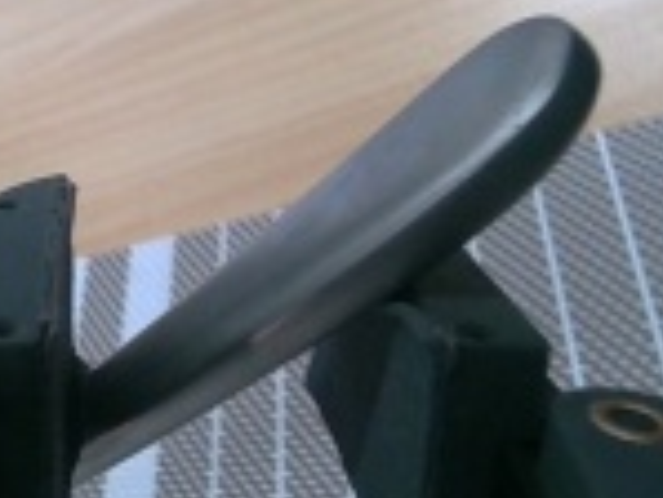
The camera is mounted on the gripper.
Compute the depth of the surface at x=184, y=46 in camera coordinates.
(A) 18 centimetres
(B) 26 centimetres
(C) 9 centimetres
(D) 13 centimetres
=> (B)
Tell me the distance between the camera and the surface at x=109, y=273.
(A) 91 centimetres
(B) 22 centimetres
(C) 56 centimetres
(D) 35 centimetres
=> (B)
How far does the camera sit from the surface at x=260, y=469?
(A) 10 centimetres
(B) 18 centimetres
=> (B)
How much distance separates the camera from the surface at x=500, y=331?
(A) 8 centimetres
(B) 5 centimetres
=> (A)
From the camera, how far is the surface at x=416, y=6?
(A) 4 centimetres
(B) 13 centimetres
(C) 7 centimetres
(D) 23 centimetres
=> (D)
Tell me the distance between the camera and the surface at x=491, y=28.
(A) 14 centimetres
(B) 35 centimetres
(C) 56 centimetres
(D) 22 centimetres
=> (D)
